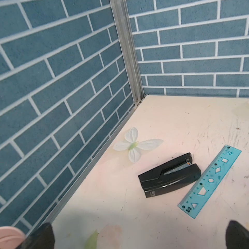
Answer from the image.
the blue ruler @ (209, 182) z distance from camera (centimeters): 29.3
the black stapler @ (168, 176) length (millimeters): 98
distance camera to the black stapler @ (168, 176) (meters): 0.288
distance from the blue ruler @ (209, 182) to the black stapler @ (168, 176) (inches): 2.8
